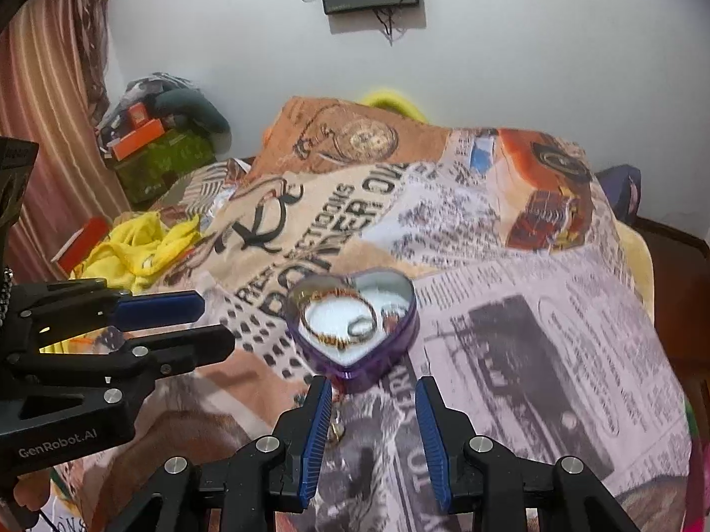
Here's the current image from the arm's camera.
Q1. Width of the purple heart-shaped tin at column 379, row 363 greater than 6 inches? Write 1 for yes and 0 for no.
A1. 0

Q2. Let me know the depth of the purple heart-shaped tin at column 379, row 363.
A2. I'd say 20.4 centimeters.

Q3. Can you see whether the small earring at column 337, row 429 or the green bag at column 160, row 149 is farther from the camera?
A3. The green bag sits farther back.

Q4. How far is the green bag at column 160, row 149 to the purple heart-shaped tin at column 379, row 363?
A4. Best guess: 160.1 centimeters.

